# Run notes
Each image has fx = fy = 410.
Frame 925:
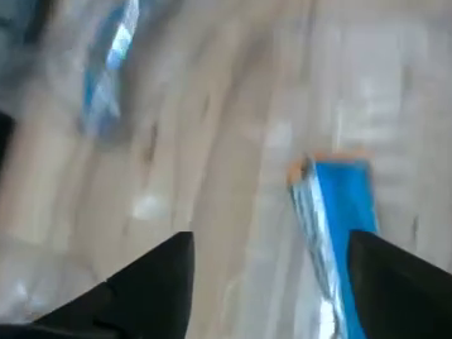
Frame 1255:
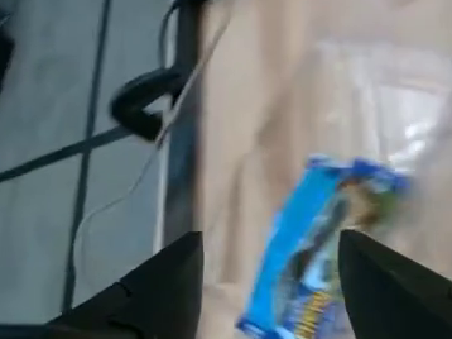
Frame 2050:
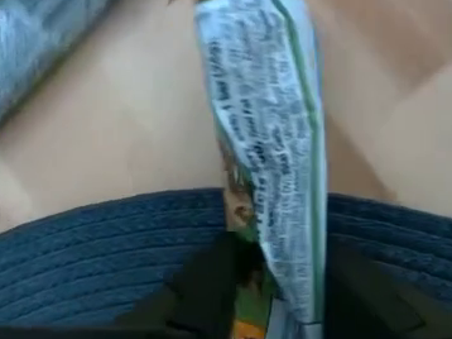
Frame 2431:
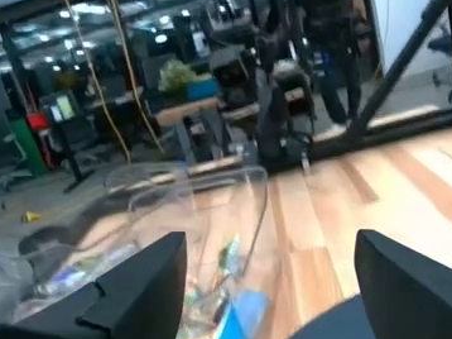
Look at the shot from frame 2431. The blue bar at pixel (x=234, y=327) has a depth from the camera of 35.2 cm.
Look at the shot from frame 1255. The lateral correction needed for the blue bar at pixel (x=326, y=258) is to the right.
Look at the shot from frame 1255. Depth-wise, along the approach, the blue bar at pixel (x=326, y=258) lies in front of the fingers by 11.7 cm.
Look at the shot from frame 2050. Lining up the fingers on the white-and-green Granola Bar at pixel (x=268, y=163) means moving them 0.4 cm to the left and 2.9 cm up.
